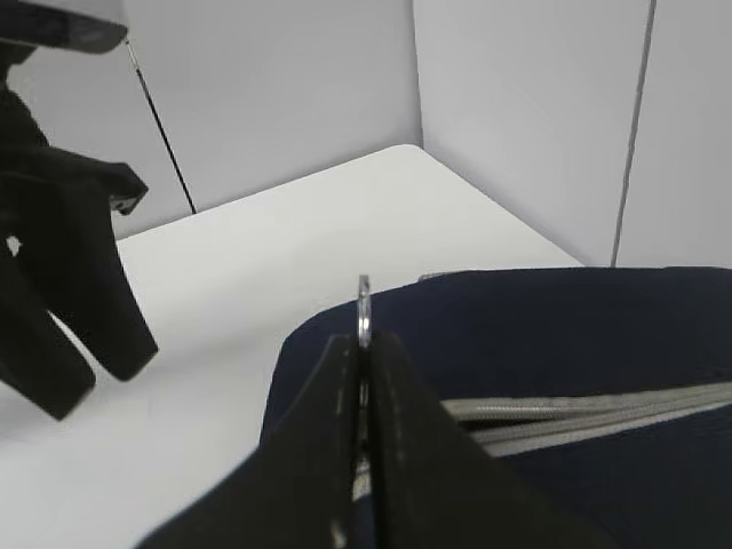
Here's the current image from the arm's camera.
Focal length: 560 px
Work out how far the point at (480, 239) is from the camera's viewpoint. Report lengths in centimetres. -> I'd say 62.8 centimetres.
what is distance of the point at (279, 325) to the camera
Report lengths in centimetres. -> Depth: 56.2 centimetres.
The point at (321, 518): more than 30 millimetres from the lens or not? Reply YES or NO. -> YES
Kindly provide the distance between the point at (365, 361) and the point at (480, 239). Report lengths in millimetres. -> They're about 541 millimetres apart.
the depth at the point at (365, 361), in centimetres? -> Around 10.3 centimetres.
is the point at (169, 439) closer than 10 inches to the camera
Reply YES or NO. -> NO
